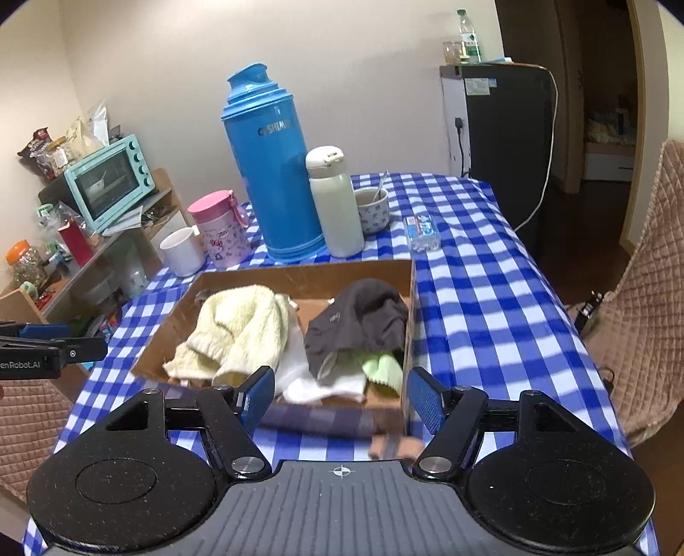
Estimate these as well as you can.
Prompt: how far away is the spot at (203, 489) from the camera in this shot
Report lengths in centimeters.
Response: 4.7 cm.

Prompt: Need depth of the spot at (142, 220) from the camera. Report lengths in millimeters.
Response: 1131 mm.

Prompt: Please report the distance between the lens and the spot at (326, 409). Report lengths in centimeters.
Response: 26.1 cm.

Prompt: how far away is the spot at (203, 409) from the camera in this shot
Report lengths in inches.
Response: 3.1 in.

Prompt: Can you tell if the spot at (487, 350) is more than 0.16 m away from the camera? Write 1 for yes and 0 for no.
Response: 1

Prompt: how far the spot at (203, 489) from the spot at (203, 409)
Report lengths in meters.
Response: 0.036 m.

